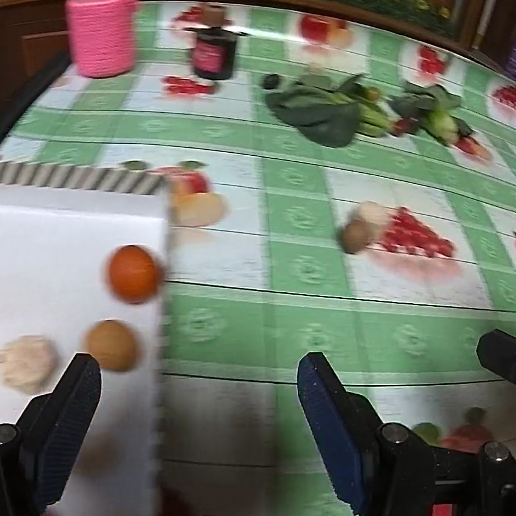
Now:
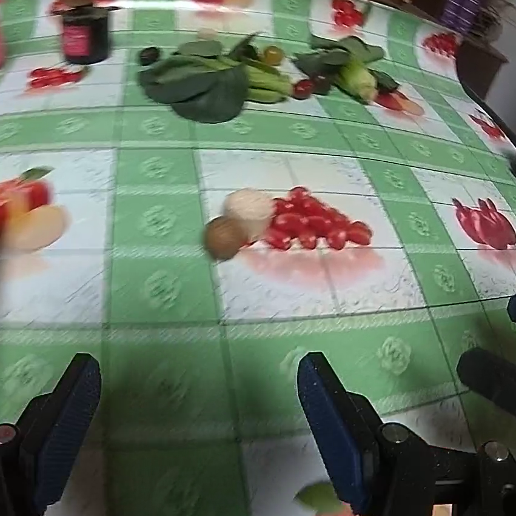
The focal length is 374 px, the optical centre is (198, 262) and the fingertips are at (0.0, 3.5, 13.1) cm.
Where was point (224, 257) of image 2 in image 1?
[352, 251]
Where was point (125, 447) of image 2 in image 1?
[288, 382]
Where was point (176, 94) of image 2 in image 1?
[302, 118]
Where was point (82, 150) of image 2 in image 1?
[229, 152]
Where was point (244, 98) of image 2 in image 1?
[355, 130]
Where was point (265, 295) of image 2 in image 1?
[383, 283]
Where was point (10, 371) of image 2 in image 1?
[186, 318]
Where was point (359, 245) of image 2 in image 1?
[446, 257]
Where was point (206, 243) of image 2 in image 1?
[340, 239]
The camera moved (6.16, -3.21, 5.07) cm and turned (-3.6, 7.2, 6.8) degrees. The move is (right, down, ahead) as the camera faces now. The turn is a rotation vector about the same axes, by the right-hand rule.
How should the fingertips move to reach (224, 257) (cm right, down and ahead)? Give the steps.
Same point in image 1: (352, 251)
Lens distortion: too large to triangulate
Depth ≈ 20.9 cm
Right of the camera = (x − centre x) × depth ÷ focal length = (224 − 198) × 20.9 ÷ 374 = 1.5 cm
Down from the camera = (y − centre y) × depth ÷ focal length = (257 − 262) × 20.9 ÷ 374 = -0.3 cm
Offset = (right, down, depth) − fingertips = (1.5, -0.3, 20.9) − (0.0, 3.5, 13.1) = (1.5, -3.8, 7.8) cm
Is that point where the fingertips would close? no
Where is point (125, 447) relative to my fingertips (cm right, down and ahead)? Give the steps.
Same point in image 1: (288, 382)
Lens distortion: too large to triangulate
Depth ≈ 14.7 cm
Right of the camera ≈ -3.2 cm
Down from the camera ≈ 8.1 cm
Offset = (right, down, depth) − fingertips = (-3.2, 8.1, 14.7) − (0.0, 3.5, 13.1) = (-3.2, 4.6, 1.6) cm
Is that point where the fingertips would close? no
